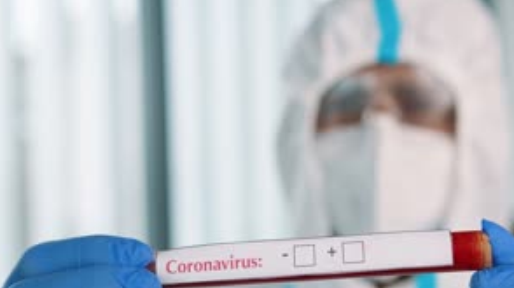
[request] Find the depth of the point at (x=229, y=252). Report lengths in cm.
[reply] 84.7 cm.
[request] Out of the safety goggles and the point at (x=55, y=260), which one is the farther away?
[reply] The safety goggles.
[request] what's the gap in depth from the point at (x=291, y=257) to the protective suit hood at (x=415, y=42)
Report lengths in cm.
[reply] 31.2 cm.
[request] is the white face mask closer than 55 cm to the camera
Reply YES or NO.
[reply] NO.
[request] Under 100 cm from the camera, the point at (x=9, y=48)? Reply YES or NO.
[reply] NO.
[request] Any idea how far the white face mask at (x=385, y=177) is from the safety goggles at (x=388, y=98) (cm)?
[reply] 8.9 cm.
